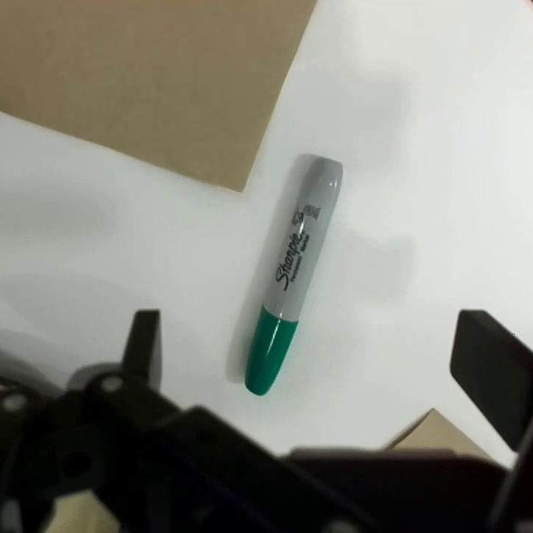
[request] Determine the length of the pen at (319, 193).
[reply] ~13.1 centimetres
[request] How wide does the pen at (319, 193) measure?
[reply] ~1.9 centimetres
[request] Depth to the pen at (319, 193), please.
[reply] ~27.2 centimetres
